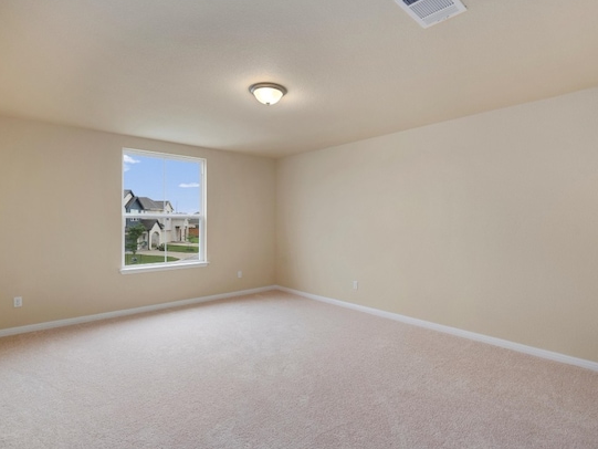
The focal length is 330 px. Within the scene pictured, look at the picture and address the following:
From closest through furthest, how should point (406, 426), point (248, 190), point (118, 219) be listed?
1. point (406, 426)
2. point (118, 219)
3. point (248, 190)

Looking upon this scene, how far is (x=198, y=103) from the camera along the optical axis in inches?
131

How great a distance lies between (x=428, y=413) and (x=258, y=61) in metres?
2.72

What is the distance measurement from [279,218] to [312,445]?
4.49 metres

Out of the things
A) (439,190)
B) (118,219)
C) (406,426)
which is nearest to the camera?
(406,426)

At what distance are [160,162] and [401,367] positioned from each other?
4.24m

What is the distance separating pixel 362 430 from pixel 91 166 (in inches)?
170

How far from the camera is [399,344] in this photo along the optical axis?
11.3 ft

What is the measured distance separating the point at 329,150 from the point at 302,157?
2.13 feet

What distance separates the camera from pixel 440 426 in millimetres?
2070

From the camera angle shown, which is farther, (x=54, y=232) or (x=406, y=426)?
(x=54, y=232)

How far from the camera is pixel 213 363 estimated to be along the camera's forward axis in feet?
10.1

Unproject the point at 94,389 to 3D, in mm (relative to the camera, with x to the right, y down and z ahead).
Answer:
(-1541, 1251, 2621)

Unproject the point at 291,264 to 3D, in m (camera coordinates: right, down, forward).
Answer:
(-0.12, 0.71, 5.91)

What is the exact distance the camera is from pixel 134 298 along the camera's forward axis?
4.73 m

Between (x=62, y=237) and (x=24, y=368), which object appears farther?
(x=62, y=237)

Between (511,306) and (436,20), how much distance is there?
9.24ft

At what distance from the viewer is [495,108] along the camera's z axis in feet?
11.0

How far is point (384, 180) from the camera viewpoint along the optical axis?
4.46 meters

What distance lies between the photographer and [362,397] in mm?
2426

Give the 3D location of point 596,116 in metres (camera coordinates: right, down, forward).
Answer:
(2.58, -0.94, 2.76)

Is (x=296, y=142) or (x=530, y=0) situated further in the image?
(x=296, y=142)

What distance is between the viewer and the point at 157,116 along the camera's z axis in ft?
12.3
